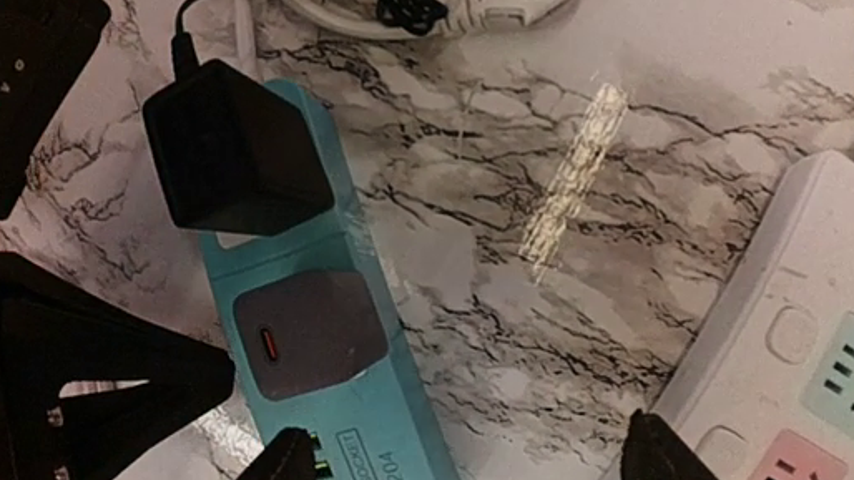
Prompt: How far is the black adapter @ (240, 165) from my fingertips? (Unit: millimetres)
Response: 77 millimeters

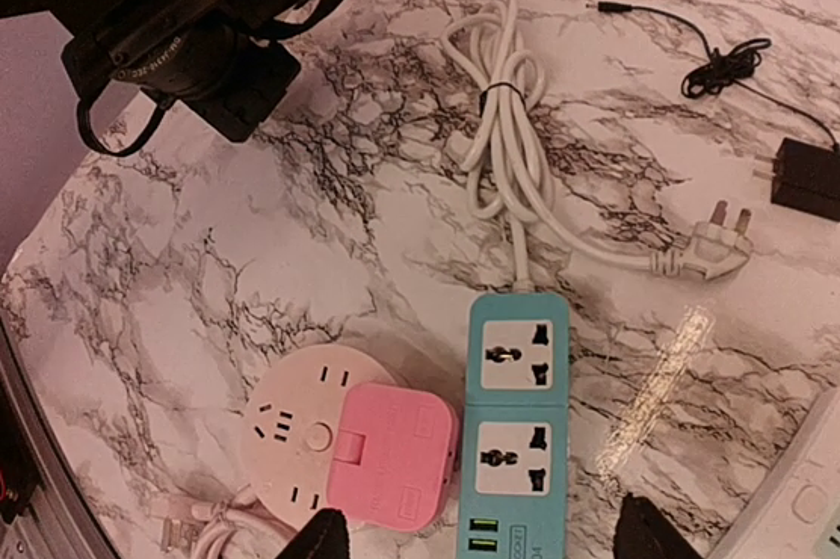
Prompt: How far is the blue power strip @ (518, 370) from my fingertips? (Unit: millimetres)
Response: 150 millimeters

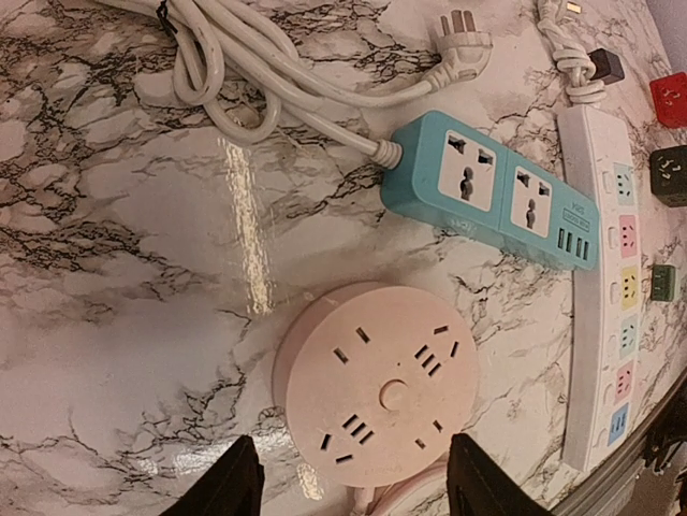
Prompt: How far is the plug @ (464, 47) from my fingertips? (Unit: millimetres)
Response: 207 millimeters

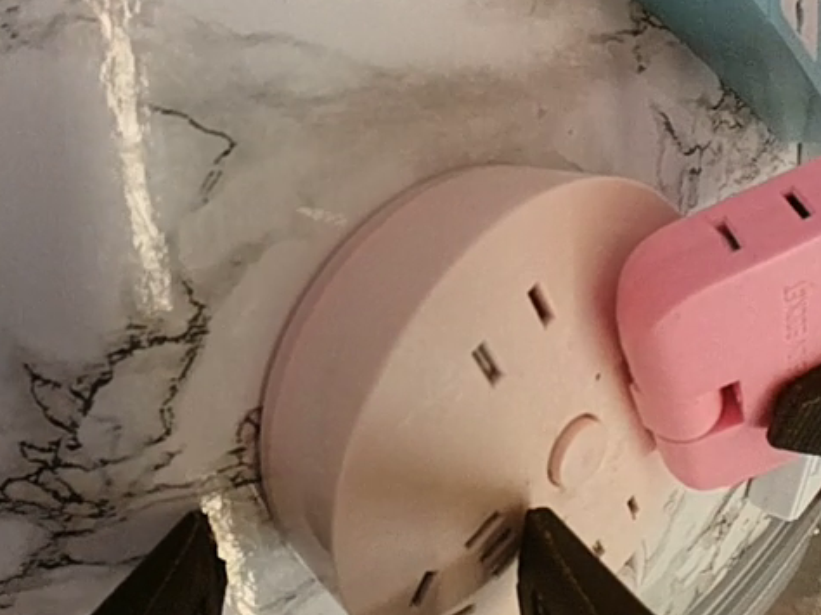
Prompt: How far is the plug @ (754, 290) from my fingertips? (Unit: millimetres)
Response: 75 millimeters

